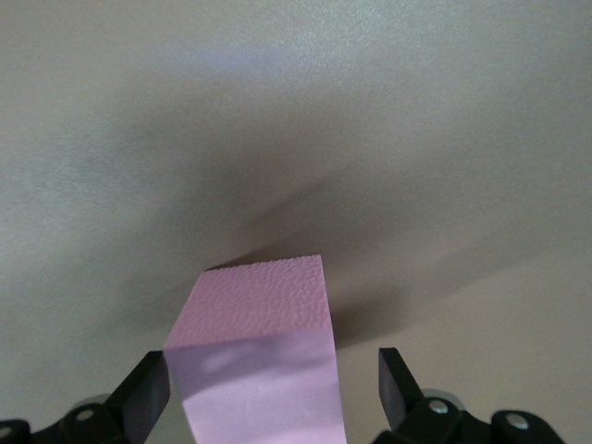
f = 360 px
Question: How far from the spot at pixel column 253, row 351 is the spot at pixel column 107, row 49 in centimeters? Number only.
Answer: 13.0

Question: How far off is the spot at pixel column 62, row 15 from whoever took this picture in centimeters? Number only.
Answer: 13.6

Question: Tell me the distance from the viewpoint to the spot at pixel column 373, row 365. Report lengths in centimeters. Number only.
Answer: 20.3

Question: what is distance of the spot at pixel column 473, row 98 to the camera
Report lengths in centimeters. Number only.
Answer: 15.0

Question: The spot at pixel column 236, row 45 — depth in centimeters? Number only.
Answer: 14.1

Question: What depth does the camera see the spot at pixel column 573, row 428 at in centimeters? Number only.
Answer: 22.5

Question: How far off is the spot at pixel column 107, row 49 from whoever took this picture in centimeters? Number only.
Answer: 14.1

Question: What's the distance from my viewpoint to the spot at pixel column 253, row 351 in centimeters? Number only.
Answer: 12.3

